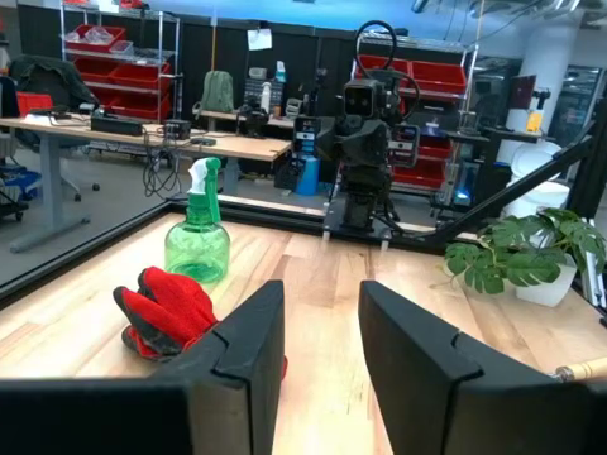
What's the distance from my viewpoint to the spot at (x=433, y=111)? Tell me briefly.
4.52 metres or so.
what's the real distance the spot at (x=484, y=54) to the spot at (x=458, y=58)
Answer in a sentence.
I'd say 0.27 metres.
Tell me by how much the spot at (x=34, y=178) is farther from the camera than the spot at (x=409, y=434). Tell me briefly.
Close to 2.93 metres.
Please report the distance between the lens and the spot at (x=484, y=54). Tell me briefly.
Approximately 4.52 metres.
